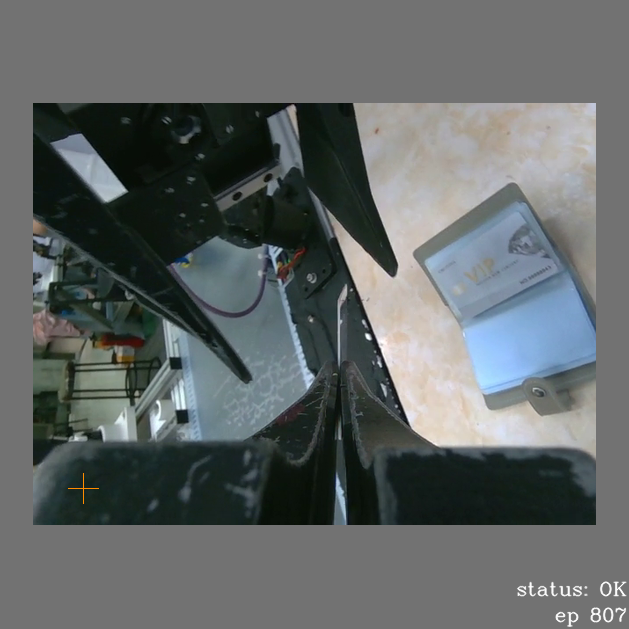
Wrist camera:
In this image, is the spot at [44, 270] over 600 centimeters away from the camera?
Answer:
no
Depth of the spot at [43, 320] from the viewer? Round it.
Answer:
304 centimeters
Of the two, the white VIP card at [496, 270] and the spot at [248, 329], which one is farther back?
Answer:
the spot at [248, 329]
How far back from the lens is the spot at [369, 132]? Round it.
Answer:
46 centimeters
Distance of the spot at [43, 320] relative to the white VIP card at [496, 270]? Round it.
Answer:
350 centimeters
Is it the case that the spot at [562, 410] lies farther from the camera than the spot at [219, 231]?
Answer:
yes
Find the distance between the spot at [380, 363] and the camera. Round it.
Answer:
41 centimeters
